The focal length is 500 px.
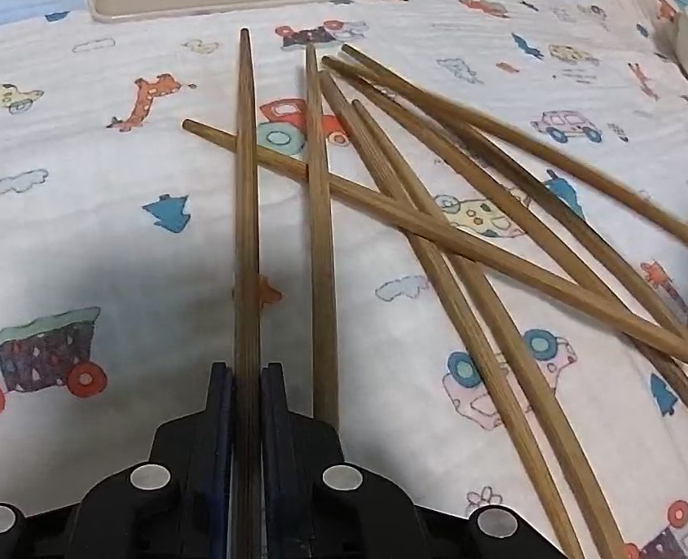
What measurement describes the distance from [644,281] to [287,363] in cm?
15.9

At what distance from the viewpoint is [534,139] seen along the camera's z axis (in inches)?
9.22

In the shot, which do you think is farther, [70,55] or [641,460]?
[70,55]

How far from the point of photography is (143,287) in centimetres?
14.4

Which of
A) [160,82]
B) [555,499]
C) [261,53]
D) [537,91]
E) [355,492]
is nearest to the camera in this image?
[355,492]

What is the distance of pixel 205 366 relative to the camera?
0.443 feet

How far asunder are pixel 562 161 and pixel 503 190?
54mm

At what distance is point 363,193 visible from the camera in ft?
0.592

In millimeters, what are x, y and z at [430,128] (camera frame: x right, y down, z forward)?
(40, -66, 216)

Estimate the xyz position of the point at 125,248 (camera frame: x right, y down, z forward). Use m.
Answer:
(-0.070, -0.010, 0.150)

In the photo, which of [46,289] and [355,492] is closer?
[355,492]

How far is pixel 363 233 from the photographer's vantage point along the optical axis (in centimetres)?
17.6

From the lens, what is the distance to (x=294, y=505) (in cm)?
7.8

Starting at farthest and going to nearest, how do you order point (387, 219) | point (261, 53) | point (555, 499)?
point (261, 53)
point (387, 219)
point (555, 499)

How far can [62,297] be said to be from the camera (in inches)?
5.29

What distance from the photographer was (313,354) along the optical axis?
0.146m

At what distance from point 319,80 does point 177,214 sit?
104 mm

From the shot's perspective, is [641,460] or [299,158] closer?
[641,460]

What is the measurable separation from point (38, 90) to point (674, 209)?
33.8cm

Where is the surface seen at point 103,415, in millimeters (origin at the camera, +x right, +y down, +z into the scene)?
(-62, 37, 119)

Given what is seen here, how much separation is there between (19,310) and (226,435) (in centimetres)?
8.3

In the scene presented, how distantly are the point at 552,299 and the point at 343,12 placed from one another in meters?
0.209

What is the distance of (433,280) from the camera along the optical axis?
0.171 m
